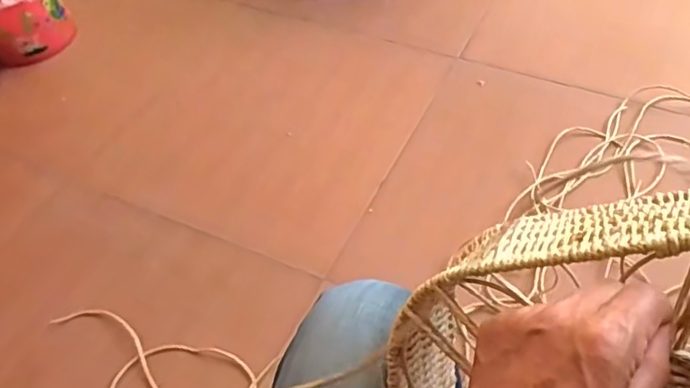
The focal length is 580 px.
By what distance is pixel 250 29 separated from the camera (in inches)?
57.18

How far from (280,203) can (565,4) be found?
79.6cm

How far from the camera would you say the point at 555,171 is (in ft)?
3.42

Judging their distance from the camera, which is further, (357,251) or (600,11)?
(600,11)

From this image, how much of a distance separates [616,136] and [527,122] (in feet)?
0.66

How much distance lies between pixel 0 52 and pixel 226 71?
52.2 cm

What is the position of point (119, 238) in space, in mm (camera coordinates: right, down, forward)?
(-402, 77, 1163)

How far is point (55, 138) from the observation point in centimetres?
133.1

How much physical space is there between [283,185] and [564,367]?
0.91 metres

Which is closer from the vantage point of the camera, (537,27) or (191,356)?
(191,356)

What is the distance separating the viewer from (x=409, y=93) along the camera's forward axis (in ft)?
4.04

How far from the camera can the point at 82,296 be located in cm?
111.4

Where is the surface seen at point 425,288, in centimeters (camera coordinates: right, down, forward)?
(5.4, 6.2, 38.3)

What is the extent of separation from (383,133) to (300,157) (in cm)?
17.3

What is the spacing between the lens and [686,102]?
41.75 inches

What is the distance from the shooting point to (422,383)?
1.492ft

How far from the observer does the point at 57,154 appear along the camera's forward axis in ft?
4.26

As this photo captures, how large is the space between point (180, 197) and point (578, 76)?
0.85 meters

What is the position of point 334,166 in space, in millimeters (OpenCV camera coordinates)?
(-14, -56, 1165)

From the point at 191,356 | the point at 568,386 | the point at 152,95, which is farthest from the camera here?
the point at 152,95

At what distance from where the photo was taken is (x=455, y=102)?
1211 mm

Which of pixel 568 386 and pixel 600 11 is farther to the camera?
pixel 600 11

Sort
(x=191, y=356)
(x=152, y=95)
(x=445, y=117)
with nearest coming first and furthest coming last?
(x=191, y=356) < (x=445, y=117) < (x=152, y=95)
